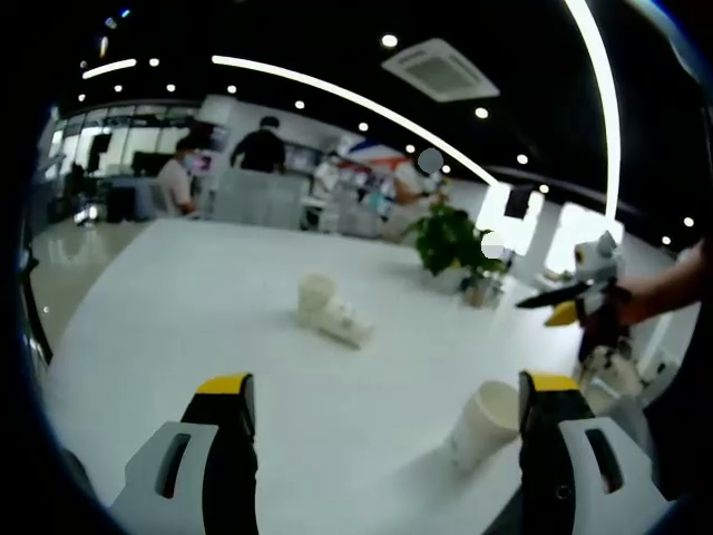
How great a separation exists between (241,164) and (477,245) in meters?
2.291

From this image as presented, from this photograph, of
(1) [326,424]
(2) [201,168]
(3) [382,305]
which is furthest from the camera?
(2) [201,168]

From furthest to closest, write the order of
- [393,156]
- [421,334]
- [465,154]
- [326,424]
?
1. [393,156]
2. [465,154]
3. [421,334]
4. [326,424]

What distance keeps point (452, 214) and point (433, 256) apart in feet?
0.573

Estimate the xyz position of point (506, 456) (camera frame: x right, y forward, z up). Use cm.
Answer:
(17.2, 22.2, -25.2)

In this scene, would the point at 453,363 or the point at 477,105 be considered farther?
the point at 477,105

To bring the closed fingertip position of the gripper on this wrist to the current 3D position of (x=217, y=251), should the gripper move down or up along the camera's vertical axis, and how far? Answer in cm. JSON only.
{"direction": "up", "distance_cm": 11.9}

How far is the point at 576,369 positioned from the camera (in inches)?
19.94

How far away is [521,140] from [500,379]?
13.727ft

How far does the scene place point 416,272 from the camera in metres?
1.017

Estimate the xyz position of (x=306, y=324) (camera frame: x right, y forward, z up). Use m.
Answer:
(-0.136, 0.408, -0.091)

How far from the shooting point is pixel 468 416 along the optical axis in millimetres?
197

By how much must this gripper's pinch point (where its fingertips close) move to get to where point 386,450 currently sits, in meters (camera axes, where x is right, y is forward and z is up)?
(0.007, 0.092, -0.151)

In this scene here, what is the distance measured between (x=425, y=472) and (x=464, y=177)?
21.551 feet

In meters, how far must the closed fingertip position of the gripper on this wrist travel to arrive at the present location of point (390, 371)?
0.262

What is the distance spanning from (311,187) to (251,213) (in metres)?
3.606

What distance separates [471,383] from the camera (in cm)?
37.9

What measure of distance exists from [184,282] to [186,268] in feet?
0.277

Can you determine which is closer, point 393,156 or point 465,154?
point 465,154

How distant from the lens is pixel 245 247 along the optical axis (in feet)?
2.259

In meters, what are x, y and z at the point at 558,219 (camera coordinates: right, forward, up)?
(3.935, 4.122, 1.230)

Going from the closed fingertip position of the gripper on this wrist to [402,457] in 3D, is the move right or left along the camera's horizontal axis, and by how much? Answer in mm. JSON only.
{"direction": "right", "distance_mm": 26}

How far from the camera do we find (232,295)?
16.23 inches

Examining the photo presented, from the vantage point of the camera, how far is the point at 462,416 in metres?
0.209

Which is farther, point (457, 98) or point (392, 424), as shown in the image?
point (457, 98)

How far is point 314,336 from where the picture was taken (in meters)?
0.393

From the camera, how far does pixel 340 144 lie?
15.348ft
